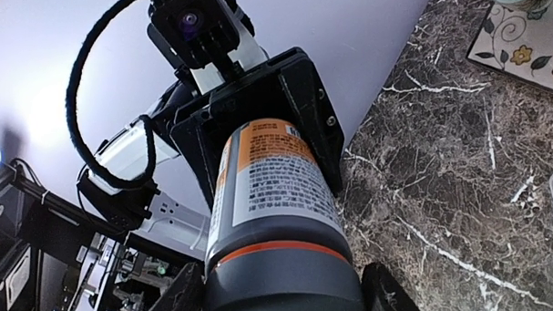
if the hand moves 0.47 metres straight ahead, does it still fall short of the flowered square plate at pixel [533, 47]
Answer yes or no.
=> no
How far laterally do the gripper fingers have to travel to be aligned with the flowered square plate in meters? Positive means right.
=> +0.333
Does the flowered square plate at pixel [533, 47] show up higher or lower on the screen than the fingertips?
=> higher
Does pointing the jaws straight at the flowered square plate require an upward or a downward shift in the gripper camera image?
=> up
